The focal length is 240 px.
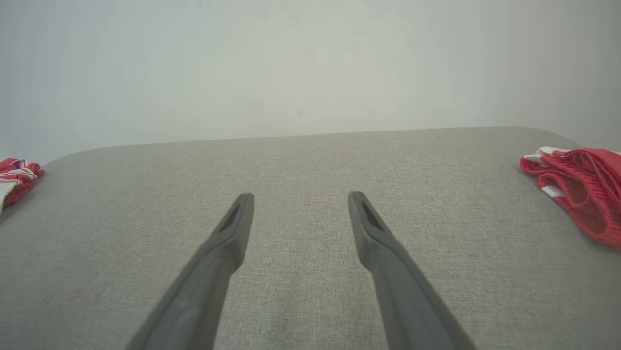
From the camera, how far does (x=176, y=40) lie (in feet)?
1.769

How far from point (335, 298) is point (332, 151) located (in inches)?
9.28

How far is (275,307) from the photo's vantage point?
0.178 metres

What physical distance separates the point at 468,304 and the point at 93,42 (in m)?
0.892

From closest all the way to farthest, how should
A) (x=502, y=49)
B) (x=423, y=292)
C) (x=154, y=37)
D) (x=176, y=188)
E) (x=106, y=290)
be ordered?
1. (x=423, y=292)
2. (x=106, y=290)
3. (x=176, y=188)
4. (x=502, y=49)
5. (x=154, y=37)

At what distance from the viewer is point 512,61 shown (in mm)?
482

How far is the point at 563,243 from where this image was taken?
195 millimetres

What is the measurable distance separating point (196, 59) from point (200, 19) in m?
0.084

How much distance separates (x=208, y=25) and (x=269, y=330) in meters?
0.617

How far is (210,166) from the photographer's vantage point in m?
0.359

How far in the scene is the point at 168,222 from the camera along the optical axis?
0.851ft

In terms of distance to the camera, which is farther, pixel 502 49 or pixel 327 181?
pixel 502 49

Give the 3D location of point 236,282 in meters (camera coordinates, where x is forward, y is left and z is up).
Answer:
(0.197, 0.063, -0.074)

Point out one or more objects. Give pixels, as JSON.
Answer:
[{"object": "folded garment", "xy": [582, 189]}]

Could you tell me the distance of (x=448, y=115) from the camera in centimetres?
55.9

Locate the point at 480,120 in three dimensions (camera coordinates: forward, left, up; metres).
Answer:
(0.555, -0.400, 0.173)

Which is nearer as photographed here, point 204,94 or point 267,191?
point 267,191

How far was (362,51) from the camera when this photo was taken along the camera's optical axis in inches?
20.09
